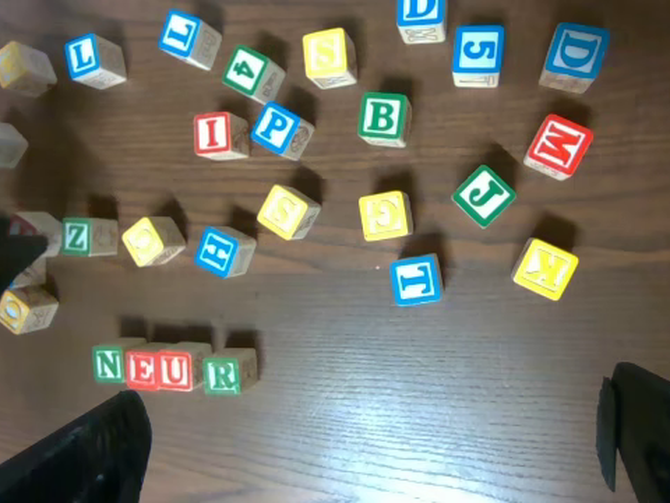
Query: Is it an upward or downward move in the gripper's image to point at the block @ 564,139?
Result: up
Query: Homework: in the wrist camera image, how far above or below the gripper axis is the wooden cube @ 24,70?
Result: up 5.1 cm
Query: How far in front of the end effector tip, along its axis, is the wooden cube @ 24,70?
Result: 33.1 cm
Query: State the lateral offset of the yellow-faced cube @ 387,222 with respect to the gripper tips.
Result: right 1.5 cm
Query: Compared with the jaws, is the block @ 564,139 on the left or the right?
Result: right
Query: How far must you still advance to be level with the yellow-faced cube @ 387,222?
Result: 21.4 cm
Query: gripper pushed 30 cm where it points... still short of the block @ 564,139? True or false?
Result: false
Query: I need to line up with the wooden cube @ 24,70. How far sideways?
Result: left 28.7 cm
